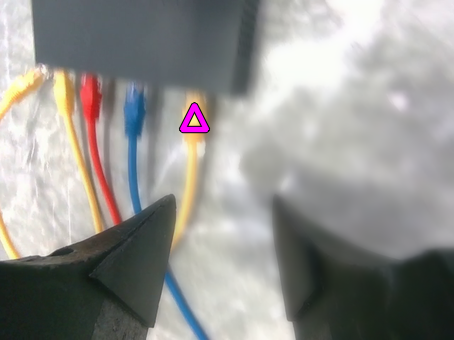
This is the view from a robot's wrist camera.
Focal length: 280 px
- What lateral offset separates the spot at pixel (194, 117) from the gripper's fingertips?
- left: 1.8 centimetres
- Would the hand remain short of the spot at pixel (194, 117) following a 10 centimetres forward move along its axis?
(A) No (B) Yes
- A
